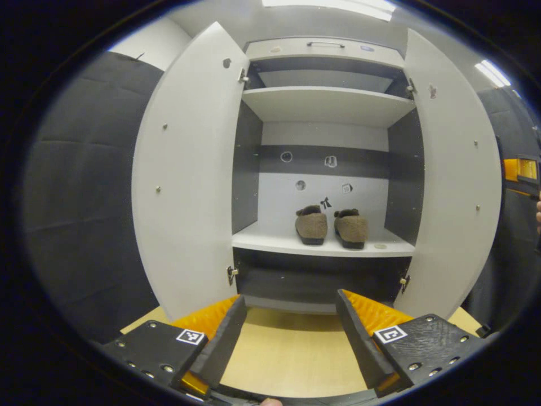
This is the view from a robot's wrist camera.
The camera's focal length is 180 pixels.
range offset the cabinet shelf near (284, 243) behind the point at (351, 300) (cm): 32.8
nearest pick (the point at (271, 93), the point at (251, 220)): point at (271, 93)
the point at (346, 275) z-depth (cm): 62.2
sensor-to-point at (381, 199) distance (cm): 58.9
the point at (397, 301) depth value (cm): 35.3
